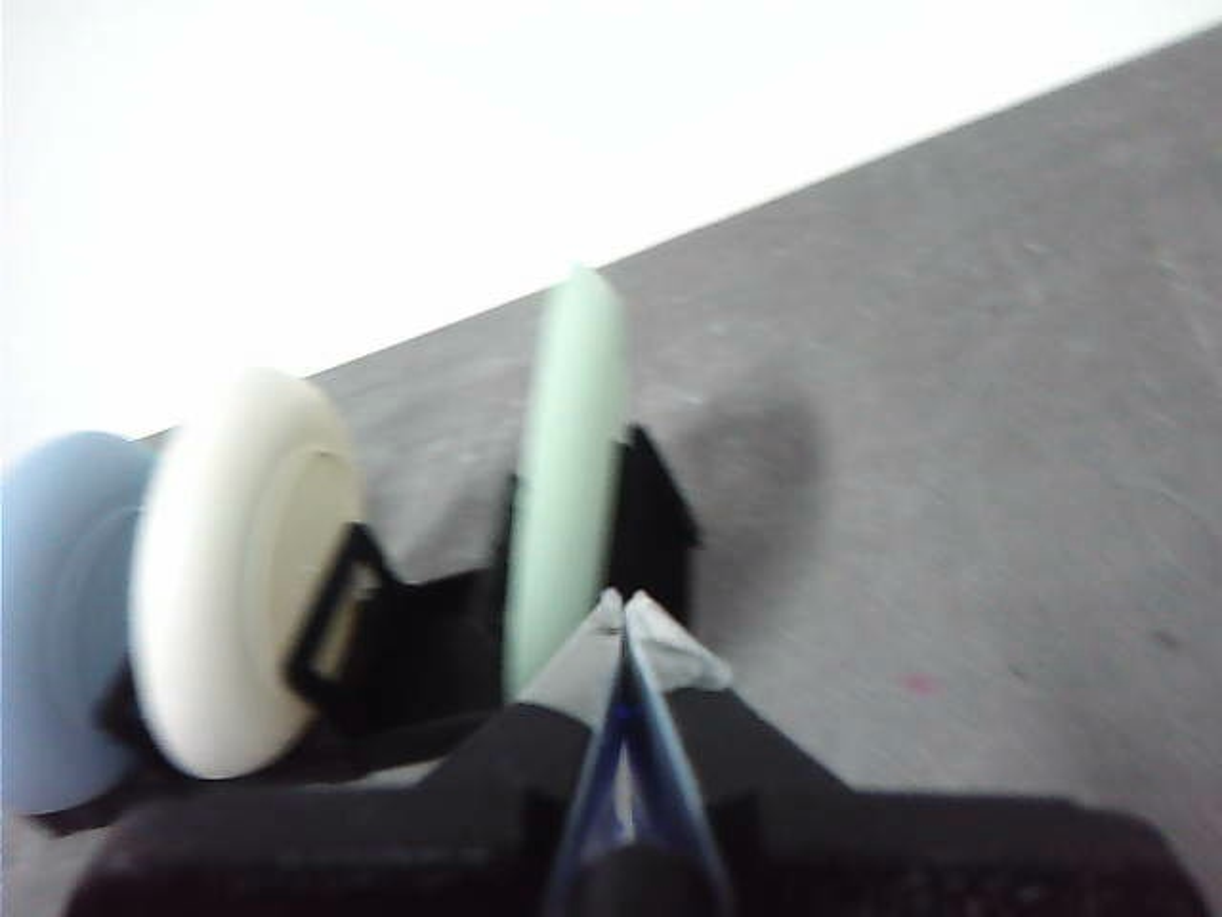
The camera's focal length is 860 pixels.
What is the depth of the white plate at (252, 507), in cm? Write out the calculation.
True span ≈ 17.8 cm
Edges: (186, 771), (287, 377)
Span in the image = √((287 − 186)² + (771 − 377)²) = 407 px
Depth = focal length × true span ÷ span in the image = 860 × 17.8 ÷ 407 = 37.6 cm
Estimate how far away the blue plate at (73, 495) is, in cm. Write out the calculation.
True span ≈ 19.3 cm
Edges: (50, 811), (80, 434)
Span in the image = √((80 − 50)² + (811 − 434)²) = 378 px
Depth = focal length × true span ÷ span in the image = 860 × 19.3 ÷ 378 = 43.9 cm
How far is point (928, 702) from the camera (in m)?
0.335
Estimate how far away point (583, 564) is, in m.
0.303
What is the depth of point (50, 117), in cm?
75.6
